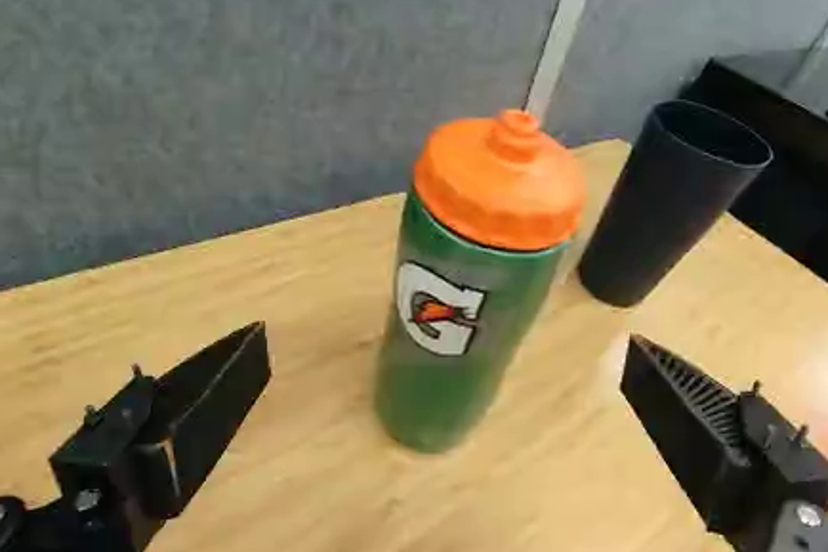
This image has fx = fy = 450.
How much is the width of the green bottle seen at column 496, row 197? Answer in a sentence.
Measured across, the green bottle seen at column 496, row 197 comes to 6.5 centimetres.
